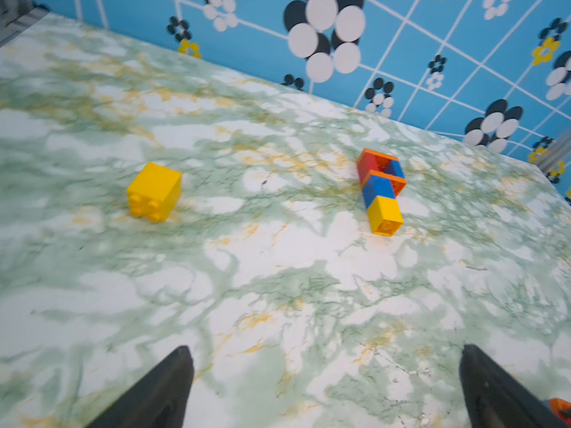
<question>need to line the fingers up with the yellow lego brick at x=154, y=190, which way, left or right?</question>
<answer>left</answer>
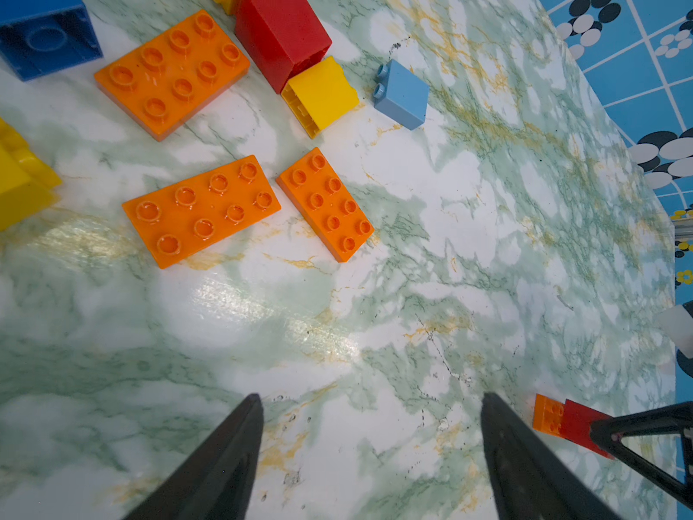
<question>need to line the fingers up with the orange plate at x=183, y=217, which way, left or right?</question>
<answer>left</answer>
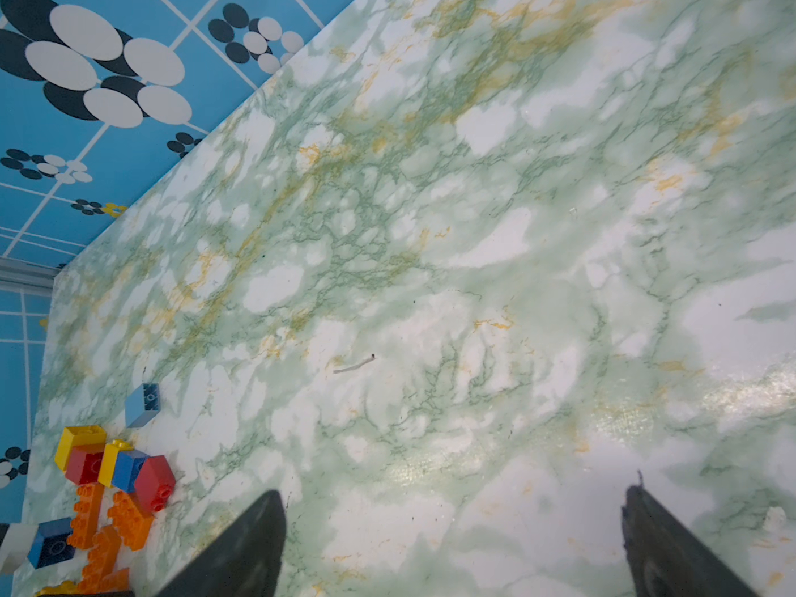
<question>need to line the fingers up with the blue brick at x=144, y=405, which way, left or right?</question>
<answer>left</answer>
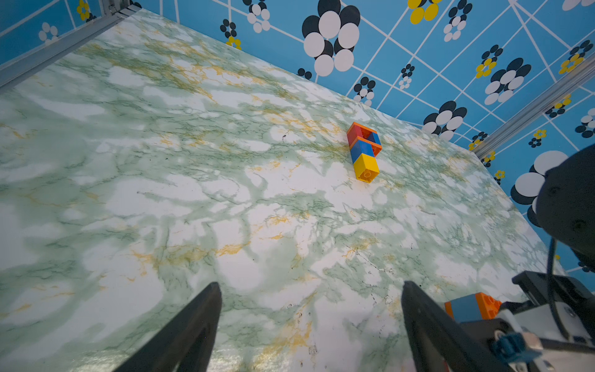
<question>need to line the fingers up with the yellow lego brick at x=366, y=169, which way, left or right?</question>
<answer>right</answer>
